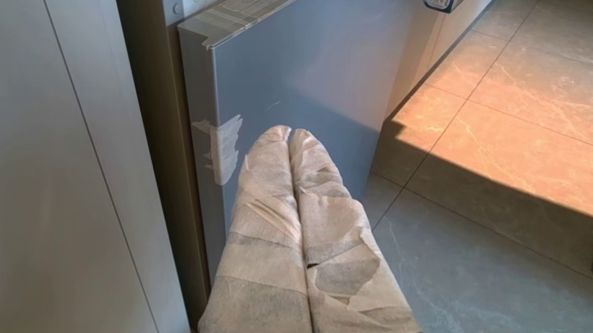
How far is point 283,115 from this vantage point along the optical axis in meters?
0.595

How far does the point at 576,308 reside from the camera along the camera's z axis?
1.158 m

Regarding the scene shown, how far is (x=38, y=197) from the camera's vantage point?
40.0cm

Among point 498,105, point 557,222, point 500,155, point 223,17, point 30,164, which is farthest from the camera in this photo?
point 498,105

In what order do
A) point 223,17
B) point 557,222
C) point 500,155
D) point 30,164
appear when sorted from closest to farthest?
point 30,164 → point 223,17 → point 557,222 → point 500,155

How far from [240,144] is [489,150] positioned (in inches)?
50.65

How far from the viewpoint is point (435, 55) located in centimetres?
171.9

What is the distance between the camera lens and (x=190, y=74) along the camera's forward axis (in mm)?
449

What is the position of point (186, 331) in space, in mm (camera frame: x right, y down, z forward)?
(-224, 334, 850)

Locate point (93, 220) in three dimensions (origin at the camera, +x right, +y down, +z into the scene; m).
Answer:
(-0.239, 0.064, 0.483)

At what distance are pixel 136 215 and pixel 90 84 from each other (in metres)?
0.211

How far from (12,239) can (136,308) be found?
0.296m

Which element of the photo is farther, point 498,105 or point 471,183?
point 498,105

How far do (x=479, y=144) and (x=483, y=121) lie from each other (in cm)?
14.6

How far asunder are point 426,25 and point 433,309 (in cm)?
83.6

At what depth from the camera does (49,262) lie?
44.8 cm

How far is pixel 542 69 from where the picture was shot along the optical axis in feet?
6.582

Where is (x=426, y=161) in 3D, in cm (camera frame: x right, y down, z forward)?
(43.3, -1.6, 151.3)

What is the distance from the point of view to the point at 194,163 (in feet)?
1.850

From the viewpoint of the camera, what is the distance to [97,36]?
386 mm

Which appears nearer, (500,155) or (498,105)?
(500,155)

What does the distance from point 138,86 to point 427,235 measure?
3.316ft

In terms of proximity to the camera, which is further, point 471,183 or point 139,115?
point 471,183
